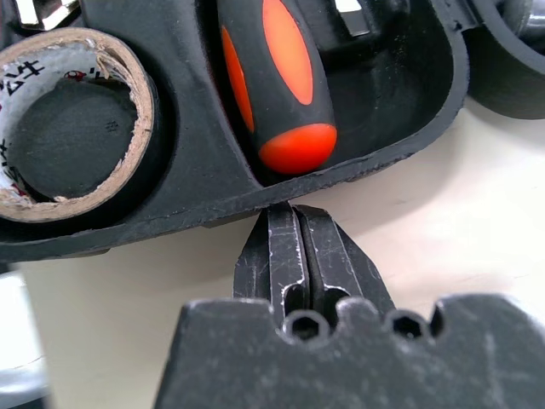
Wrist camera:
Operator: How much distance separates the camera from pixel (295,25)? Don't use digits.
Robot: ten centimetres
Operator: If I'm looking through this camera, how far away is pixel (295,60)? Don't use digits.
Robot: ten centimetres
Operator: Distance of pixel (295,260) from camera < 10 centimetres?
Robot: yes
Operator: Along the viewing direction, how far away is pixel (192,130)? Don't use digits.
Robot: ten centimetres
Operator: Give me the depth of pixel (260,204). Don't use digits.
Robot: eight centimetres
Operator: So how far away from us is pixel (381,228) in this picture? Don't use digits.
Robot: eleven centimetres
